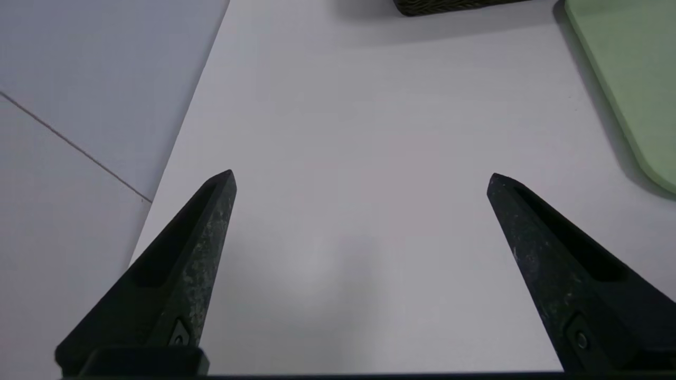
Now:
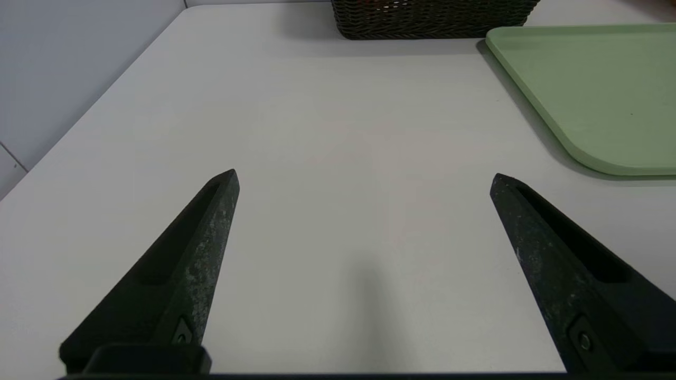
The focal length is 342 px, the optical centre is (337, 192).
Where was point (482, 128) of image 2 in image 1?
[549, 137]
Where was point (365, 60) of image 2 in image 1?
[424, 45]
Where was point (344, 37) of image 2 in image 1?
[402, 14]
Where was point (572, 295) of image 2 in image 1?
on the gripper
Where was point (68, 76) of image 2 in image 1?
[159, 107]
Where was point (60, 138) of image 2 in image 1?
[164, 163]
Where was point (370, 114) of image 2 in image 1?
[431, 123]
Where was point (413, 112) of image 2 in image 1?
[476, 118]
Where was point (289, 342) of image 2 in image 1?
[371, 364]
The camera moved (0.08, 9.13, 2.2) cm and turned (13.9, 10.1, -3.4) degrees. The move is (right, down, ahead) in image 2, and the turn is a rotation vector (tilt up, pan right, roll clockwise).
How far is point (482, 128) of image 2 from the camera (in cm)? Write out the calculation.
In image 1: (549, 137)
Lens distortion: small
Without the rotation = (549, 137) rotated by (-13.9, -10.1, 3.4) degrees = (472, 232)
Disparity in y = 232 - 128 = 104 px
Pixels from centre = 232 - 192 = 40 px
Depth = (focal length * move down - pixels from centre * move ahead) / disparity = (342 * 9.13 - 40 * 2.2) / 104 = (3122.46 - 88) / 104 = 3034.46 / 104 = 29.2 cm
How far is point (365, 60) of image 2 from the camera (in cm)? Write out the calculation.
In image 1: (424, 45)
Lens distortion: small
Without the rotation = (424, 45) rotated by (-13.9, -10.1, 3.4) degrees = (363, 142)
Disparity in y = 142 - 60 = 82 px
Pixels from centre = 142 - 192 = -50 px
Depth = (focal length * move down - pixels from centre * move ahead) / disparity = (342 * 9.13 - (-50) * 2.2) / 82 = (3122.46 - (-110)) / 82 = 3232.46 / 82 = 39.4 cm
